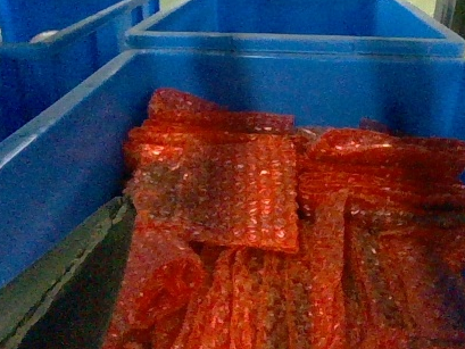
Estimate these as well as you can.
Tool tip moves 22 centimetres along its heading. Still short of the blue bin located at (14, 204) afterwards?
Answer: no
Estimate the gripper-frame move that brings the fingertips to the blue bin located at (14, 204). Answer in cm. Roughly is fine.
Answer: 16 centimetres left, then 10 centimetres down, then 11 centimetres forward
